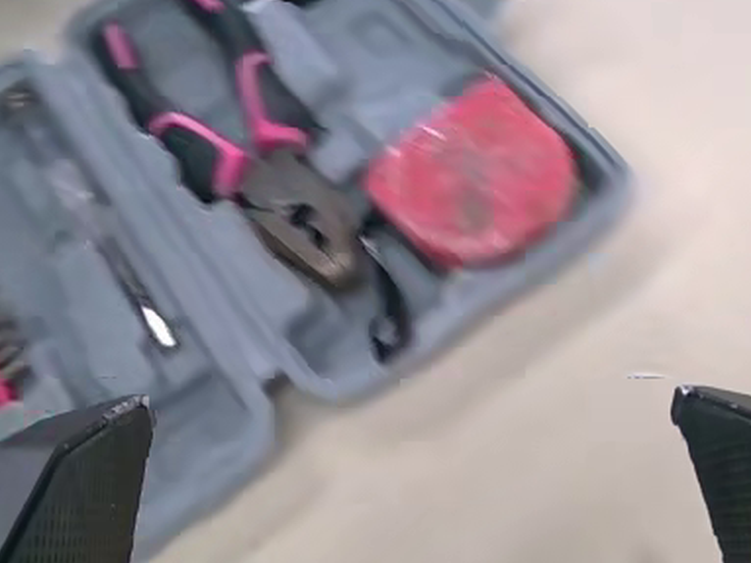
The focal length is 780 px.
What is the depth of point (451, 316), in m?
0.226
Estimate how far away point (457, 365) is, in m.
0.236
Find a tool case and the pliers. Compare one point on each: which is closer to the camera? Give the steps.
Tool case: at (397, 38), depth ≈ 28.1 cm
Pliers: at (304, 220), depth ≈ 24.7 cm
Compare the depths: 24.7 < 28.1
Closer: pliers
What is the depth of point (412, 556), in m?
0.217
